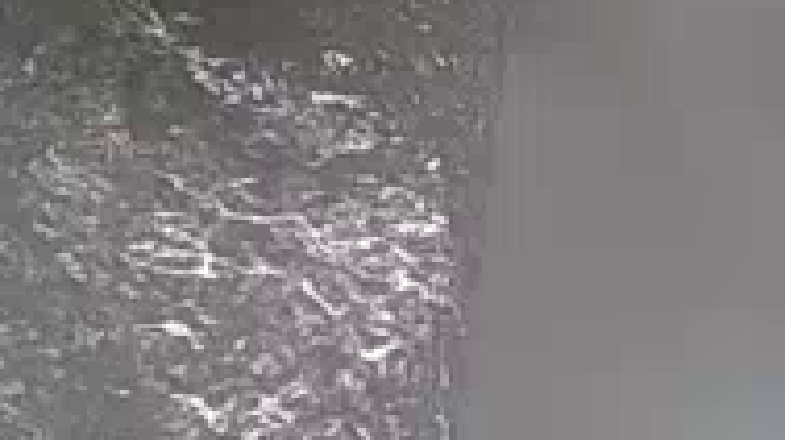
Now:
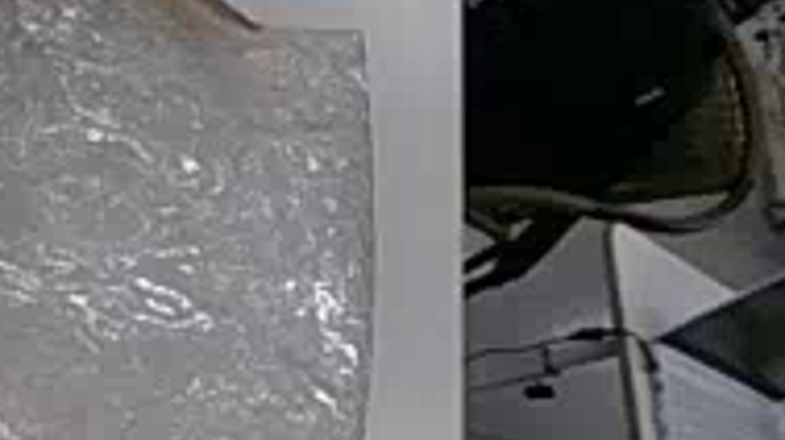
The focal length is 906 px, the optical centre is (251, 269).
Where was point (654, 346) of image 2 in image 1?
out of view
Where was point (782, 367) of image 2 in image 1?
out of view
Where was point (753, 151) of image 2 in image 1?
out of view
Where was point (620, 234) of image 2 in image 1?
out of view
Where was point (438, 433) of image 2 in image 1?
out of view
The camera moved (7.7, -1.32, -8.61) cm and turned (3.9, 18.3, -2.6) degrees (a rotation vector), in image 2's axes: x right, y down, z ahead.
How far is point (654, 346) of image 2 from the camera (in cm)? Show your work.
In image 1: out of view, so can't triangulate
Depth: about 99.1 cm
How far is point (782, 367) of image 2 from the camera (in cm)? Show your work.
In image 1: out of view, so can't triangulate
Depth: about 108.3 cm
